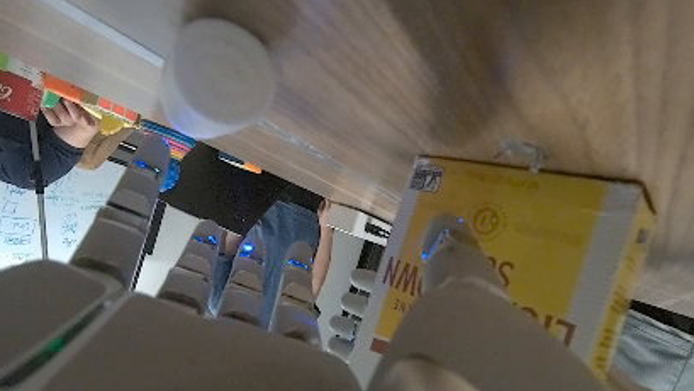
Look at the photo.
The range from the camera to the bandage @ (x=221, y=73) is 12 cm.
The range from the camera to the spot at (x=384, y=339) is 18 cm.
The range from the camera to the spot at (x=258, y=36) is 12 cm.
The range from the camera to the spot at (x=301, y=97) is 17 cm.
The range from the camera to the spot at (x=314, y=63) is 13 cm.
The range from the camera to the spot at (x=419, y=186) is 19 cm.
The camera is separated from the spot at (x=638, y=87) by 9 cm.
